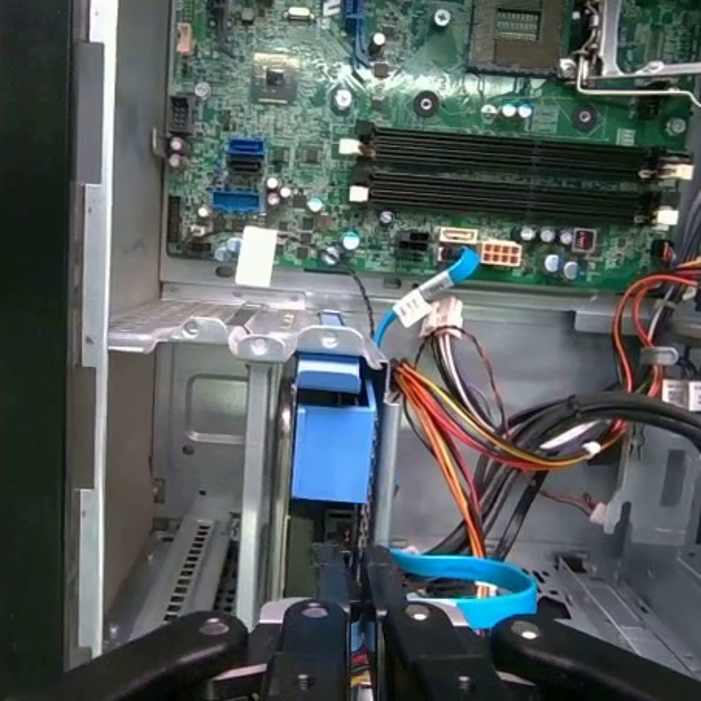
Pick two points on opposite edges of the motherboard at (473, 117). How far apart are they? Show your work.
Actual size ≈ 24.3 cm
Edge pixels: (168, 103), (688, 128)
Size in pixels = √((688 - 168)² + (128 - 103)²) = 521 px
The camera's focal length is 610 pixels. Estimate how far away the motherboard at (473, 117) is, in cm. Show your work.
Depth = focal length × actual size / size in pixels = 610 × 24.3 / 521 = 28.5 cm
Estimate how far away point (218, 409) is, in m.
0.32
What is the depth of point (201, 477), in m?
0.33
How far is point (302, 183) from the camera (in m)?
0.29
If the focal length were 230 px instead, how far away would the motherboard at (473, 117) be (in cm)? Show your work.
Depth = focal length × actual size / size in pixels = 230 × 24.3 / 521 = 10.7 cm
